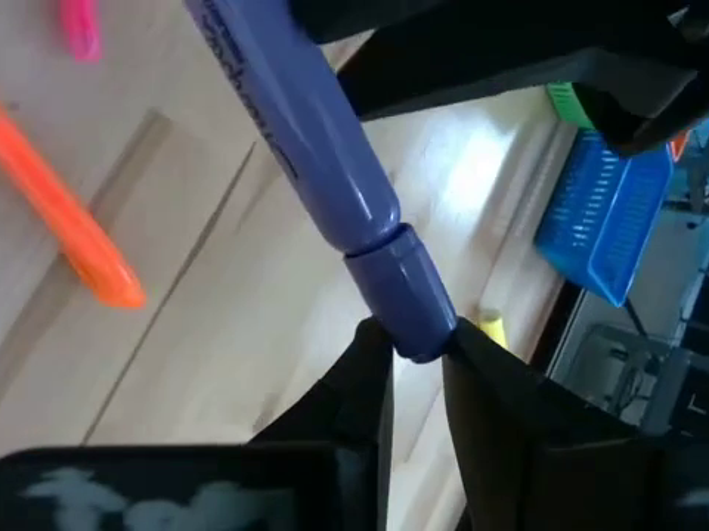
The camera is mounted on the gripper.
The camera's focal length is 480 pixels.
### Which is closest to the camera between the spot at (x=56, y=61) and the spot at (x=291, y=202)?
the spot at (x=56, y=61)

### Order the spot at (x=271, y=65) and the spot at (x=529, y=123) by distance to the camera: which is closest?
The spot at (x=271, y=65) is in front.

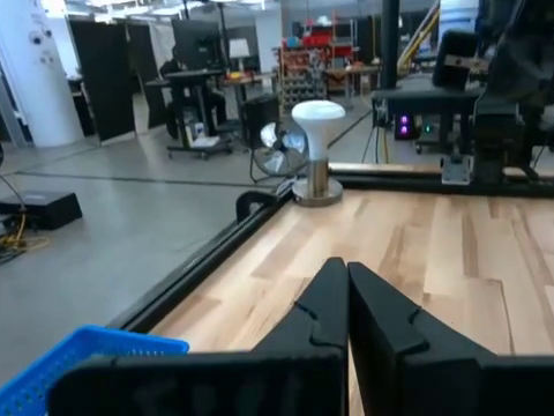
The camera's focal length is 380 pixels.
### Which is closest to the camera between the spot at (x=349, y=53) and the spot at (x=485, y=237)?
the spot at (x=485, y=237)

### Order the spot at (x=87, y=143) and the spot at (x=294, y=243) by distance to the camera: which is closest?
The spot at (x=294, y=243) is in front.

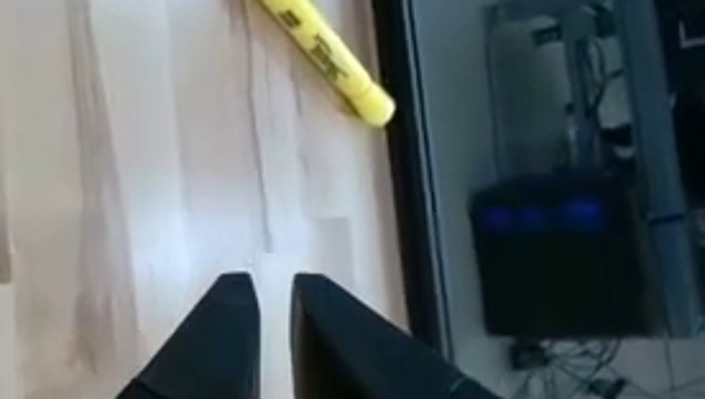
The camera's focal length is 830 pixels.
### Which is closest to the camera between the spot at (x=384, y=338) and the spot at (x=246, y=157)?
the spot at (x=384, y=338)

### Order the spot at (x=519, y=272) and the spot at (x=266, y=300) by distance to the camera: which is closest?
The spot at (x=266, y=300) is in front.

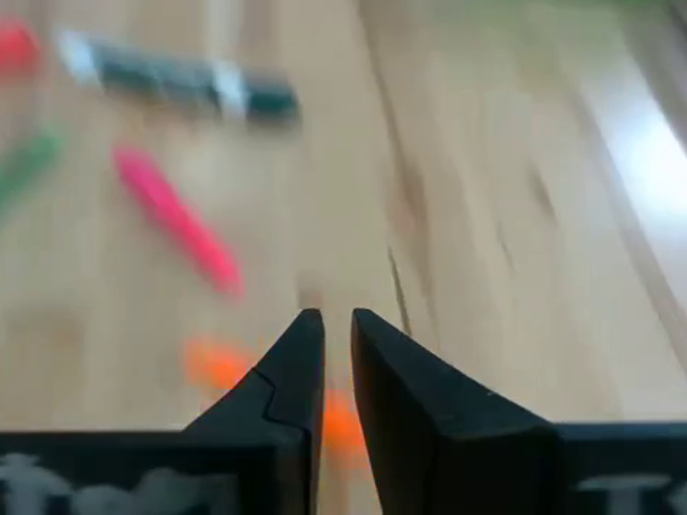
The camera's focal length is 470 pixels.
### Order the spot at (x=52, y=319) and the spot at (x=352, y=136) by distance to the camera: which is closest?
The spot at (x=52, y=319) is in front.

